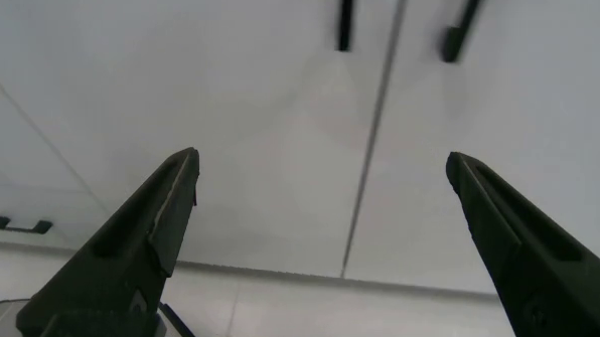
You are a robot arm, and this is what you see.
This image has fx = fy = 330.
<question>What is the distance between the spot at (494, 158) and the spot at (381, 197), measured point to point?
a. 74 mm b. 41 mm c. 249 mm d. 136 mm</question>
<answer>d</answer>
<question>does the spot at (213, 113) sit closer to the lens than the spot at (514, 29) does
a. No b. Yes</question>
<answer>a</answer>
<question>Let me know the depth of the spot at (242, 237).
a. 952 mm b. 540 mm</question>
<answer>b</answer>
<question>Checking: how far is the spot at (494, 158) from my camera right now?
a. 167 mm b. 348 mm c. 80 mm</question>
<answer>b</answer>
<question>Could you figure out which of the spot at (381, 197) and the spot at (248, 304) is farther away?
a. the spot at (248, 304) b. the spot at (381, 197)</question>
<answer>a</answer>
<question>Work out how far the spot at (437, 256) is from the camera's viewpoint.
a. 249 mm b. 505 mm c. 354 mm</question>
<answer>b</answer>
